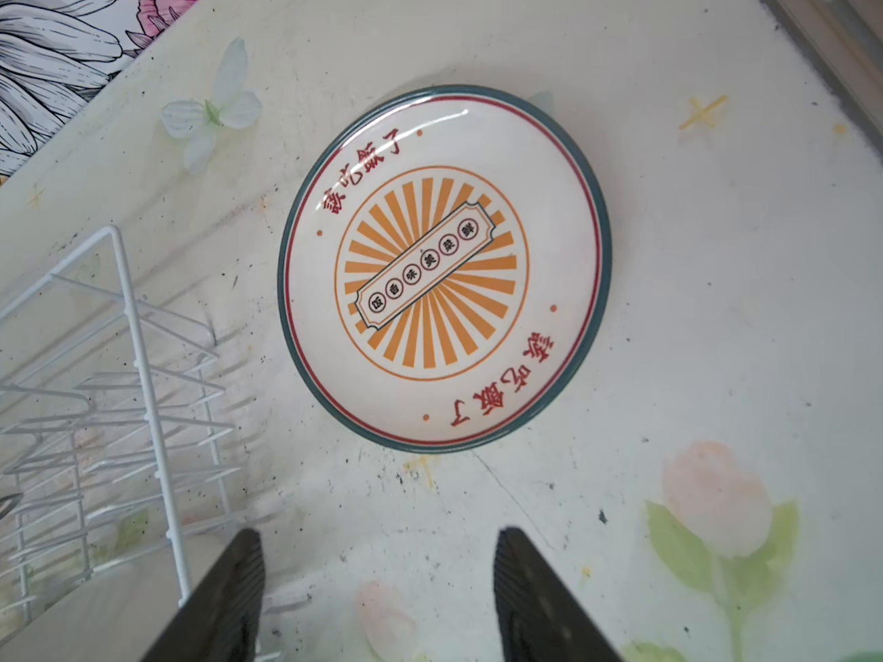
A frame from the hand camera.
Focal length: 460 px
(1) Thinking about the dish rack at pixel (94, 423), would the plate at pixel (447, 256) need to go farther away from the camera or closer to the camera to end up in the same spot?
1. farther
2. closer
Solution: 1.
(2) From the camera's view, compared with the dish rack at pixel (94, 423), is the plate at pixel (447, 256) right or left?
1. left
2. right
Solution: 2.
(3) Picture-wise, is the dish rack at pixel (94, 423) up or down from the plate at pixel (447, 256)?
1. up
2. down
Solution: 2.
(4) Is the plate at pixel (447, 256) skinnier than 5 inches?
1. No
2. Yes
Solution: 1.
